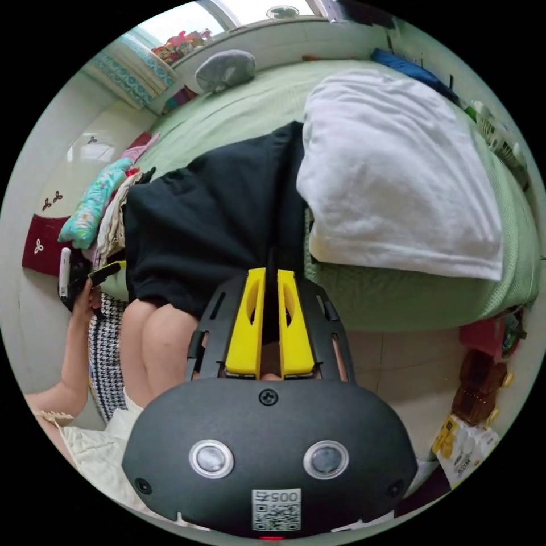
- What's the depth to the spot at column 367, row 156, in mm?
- 100 millimeters
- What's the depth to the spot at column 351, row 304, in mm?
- 176 millimeters
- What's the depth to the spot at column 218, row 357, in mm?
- 61 millimeters
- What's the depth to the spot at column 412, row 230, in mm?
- 107 millimeters
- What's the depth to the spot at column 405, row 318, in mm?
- 167 millimeters
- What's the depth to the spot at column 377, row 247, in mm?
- 126 millimeters
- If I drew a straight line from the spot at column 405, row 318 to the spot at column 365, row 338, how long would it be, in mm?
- 454 millimeters
